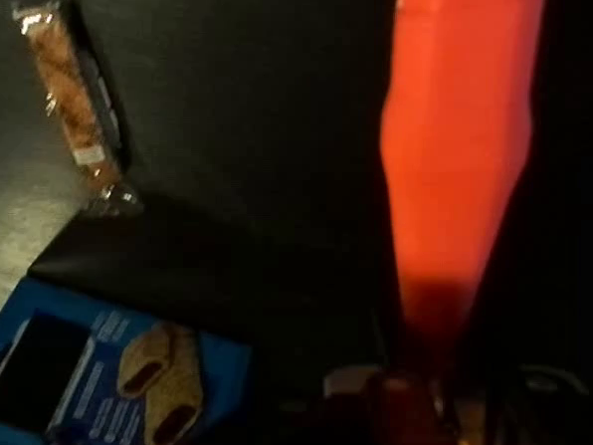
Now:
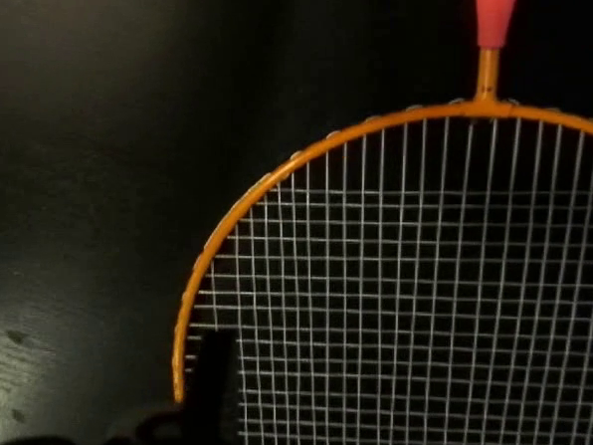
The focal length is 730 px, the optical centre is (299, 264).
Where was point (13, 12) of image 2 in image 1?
out of view
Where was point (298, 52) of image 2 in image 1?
out of view
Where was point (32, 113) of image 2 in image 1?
out of view
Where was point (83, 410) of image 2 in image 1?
[203, 53]
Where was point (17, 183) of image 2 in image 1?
out of view
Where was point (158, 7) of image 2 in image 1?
out of view
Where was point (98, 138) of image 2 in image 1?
out of view
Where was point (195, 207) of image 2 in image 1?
out of view
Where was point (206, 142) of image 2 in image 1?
out of view
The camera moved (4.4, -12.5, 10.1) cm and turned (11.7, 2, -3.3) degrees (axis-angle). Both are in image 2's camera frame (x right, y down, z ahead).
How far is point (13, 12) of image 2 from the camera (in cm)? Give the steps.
Match in image 1: out of view, so can't triangulate
Depth by eye ≈ 33.0 cm
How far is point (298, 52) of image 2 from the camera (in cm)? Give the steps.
Match in image 1: out of view, so can't triangulate
Depth by eye ≈ 32.7 cm
